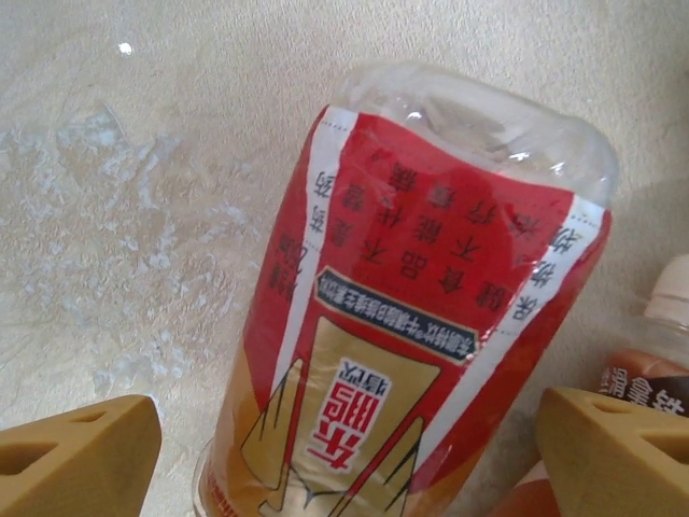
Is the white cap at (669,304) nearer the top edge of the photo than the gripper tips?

yes

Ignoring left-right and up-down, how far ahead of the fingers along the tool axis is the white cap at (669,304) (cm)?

2.3 centimeters

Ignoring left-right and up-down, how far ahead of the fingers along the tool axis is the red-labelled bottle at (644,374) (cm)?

1.1 centimeters

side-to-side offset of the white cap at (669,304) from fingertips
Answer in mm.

85 millimeters to the right

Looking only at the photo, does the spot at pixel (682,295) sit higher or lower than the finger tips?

higher

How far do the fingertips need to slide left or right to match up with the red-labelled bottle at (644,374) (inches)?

2.9 inches to the right

